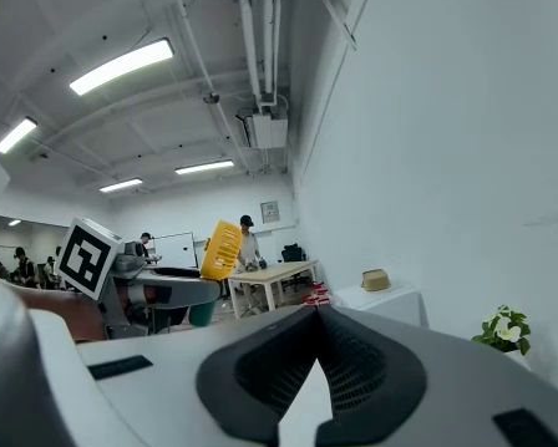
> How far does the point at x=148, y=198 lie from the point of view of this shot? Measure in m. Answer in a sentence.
The point at x=148, y=198 lies at roughly 5.12 m from the camera.
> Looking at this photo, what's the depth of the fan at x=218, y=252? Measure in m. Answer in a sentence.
The fan at x=218, y=252 has a depth from the camera of 0.23 m.
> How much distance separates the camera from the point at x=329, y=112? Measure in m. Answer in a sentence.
The camera depth at the point at x=329, y=112 is 1.37 m.
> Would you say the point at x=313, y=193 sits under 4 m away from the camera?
Yep
